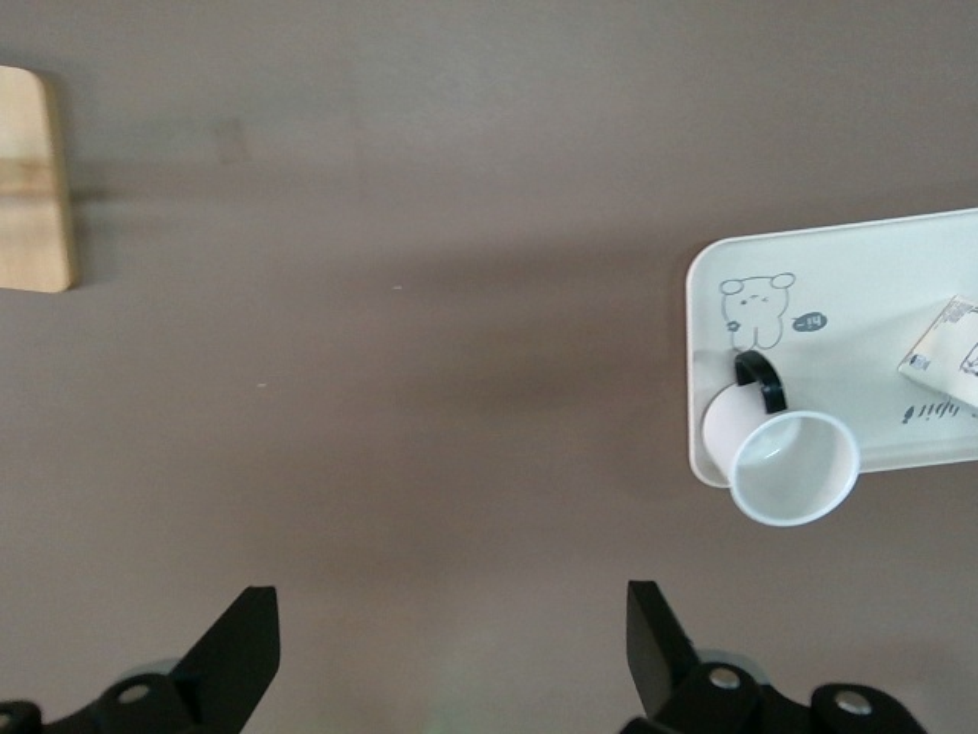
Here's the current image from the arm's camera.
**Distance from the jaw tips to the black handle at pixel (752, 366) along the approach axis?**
28.2 centimeters.

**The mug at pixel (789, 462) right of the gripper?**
Yes.

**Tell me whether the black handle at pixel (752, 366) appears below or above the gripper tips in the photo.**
Above.

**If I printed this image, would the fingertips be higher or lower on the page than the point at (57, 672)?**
Higher.

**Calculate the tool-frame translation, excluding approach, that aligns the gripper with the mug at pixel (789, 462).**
26.3 centimeters right and 4.4 centimeters down.

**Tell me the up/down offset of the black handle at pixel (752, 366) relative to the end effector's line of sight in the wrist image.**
4.3 centimeters up.

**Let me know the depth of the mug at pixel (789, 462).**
50.5 centimeters.

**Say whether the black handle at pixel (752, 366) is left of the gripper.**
No.

